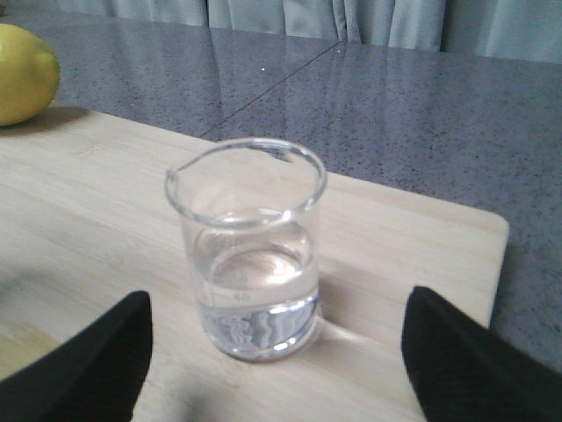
Centering the claw on the lemon at x=30, y=70 means moving it 16.0 cm to the left and 5.2 cm up.
For the fingertips to be even with the lemon at x=30, y=70, the arm must advance 19.3 cm.
